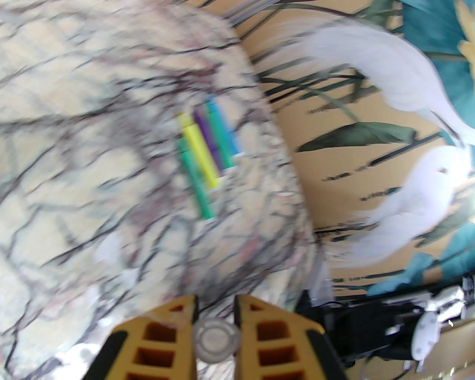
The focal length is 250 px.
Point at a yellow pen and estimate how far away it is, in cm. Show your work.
Location: (193, 136)
Edge pixels: (182, 113), (217, 186)
Span in pixels = √((217 − 182)² + (186 − 113)²) = 81 px
Actual span ≈ 11.5 cm
Depth = focal length × actual span ÷ span in pixels = 250 × 11.5 ÷ 81 = 35.5 cm
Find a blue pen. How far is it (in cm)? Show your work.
Location: (213, 107)
Edge pixels: (208, 95), (239, 155)
Span in pixels = √((239 − 208)² + (155 − 95)²) = 68 px
Actual span ≈ 11.3 cm
Depth = focal length × actual span ÷ span in pixels = 250 × 11.3 ÷ 68 = 41.5 cm
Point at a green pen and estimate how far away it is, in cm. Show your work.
Location: (185, 153)
Edge pixels: (179, 136), (209, 218)
Span in pixels = √((209 − 179)² + (218 − 136)²) = 87 px
Actual span ≈ 11.7 cm
Depth = focal length × actual span ÷ span in pixels = 250 × 11.7 ÷ 87 = 33.6 cm
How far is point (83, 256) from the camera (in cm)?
19.6
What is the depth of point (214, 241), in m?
0.337
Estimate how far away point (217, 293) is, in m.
0.316
